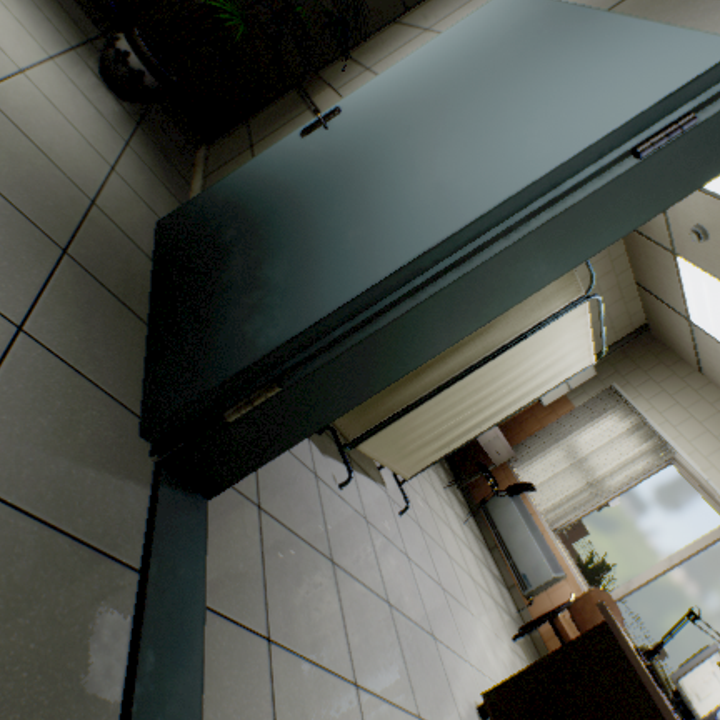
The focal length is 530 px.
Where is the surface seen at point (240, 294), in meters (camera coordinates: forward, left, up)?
(1.84, 0.39, 0.23)

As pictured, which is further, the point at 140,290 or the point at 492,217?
the point at 140,290

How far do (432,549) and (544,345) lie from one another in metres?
1.83

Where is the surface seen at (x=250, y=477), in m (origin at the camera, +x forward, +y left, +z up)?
(2.15, 0.41, -0.44)

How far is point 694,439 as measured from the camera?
574 centimetres

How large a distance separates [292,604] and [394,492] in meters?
2.09

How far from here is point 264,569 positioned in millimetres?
1869

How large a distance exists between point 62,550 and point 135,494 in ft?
0.99

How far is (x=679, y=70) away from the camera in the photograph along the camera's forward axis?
1.37 m

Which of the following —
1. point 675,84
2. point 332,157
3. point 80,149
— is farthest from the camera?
point 80,149

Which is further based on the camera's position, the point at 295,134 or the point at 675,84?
the point at 295,134

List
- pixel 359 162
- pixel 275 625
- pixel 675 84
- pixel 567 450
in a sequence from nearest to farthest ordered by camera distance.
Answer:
pixel 675 84 → pixel 275 625 → pixel 359 162 → pixel 567 450

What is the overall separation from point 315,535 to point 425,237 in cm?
144

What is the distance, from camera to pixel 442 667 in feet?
9.20

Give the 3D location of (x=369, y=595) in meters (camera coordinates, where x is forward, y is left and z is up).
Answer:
(2.50, -0.06, -1.06)

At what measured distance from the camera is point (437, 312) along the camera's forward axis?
152 centimetres

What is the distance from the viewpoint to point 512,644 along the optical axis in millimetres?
4546

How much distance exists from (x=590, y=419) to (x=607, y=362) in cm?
98

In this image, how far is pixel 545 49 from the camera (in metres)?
1.82

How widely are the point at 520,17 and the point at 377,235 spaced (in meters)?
1.30

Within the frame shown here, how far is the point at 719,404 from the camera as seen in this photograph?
582 cm

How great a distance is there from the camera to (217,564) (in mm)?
1665

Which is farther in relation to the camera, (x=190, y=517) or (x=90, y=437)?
(x=190, y=517)
